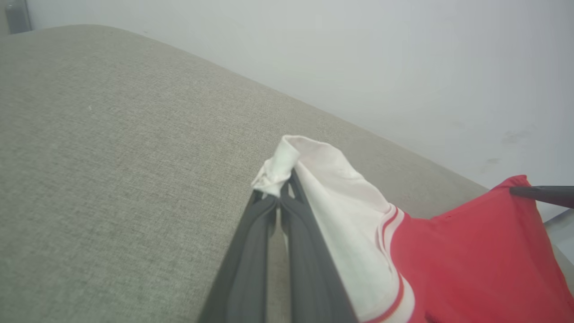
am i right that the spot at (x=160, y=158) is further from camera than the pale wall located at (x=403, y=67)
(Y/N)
N.

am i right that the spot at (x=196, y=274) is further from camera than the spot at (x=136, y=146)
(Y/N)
N.

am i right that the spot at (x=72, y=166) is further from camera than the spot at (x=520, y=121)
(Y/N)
N.

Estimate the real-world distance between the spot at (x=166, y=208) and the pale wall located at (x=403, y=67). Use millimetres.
About 621 mm apart.

